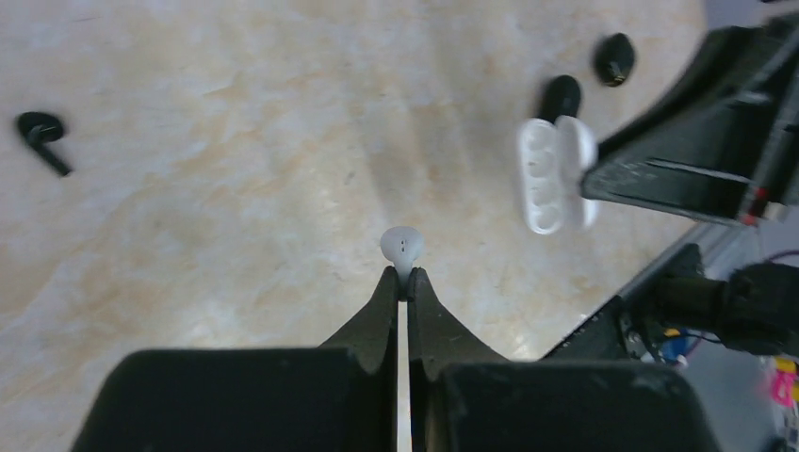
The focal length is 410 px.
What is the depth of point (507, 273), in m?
0.371
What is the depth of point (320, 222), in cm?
27.6
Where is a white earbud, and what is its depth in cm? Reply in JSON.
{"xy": [402, 247], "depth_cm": 14.3}
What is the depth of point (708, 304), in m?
0.442
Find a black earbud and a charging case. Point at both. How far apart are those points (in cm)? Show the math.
Black earbud: pixel (42, 131), depth ≈ 19.1 cm
Charging case: pixel (554, 174), depth ≈ 23.0 cm
Offset in the image plane ≈ 25.7 cm
Depth offset = 23.0 − 19.1 = 3.9 cm
Total distance = √(offset in the image plane² + depth offset²) = √(25.7² + 3.9²) = 26.0 cm
